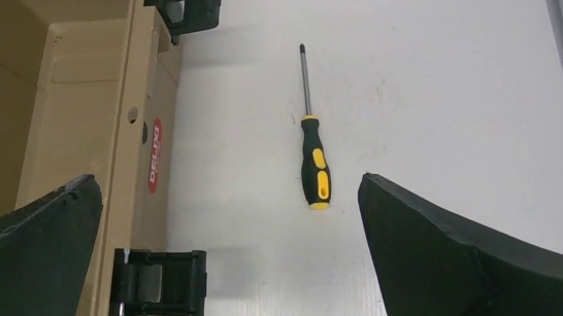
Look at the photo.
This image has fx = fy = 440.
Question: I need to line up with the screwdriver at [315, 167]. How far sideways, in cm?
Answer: right by 8.6 cm

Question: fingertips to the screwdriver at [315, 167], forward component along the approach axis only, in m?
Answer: 0.180 m

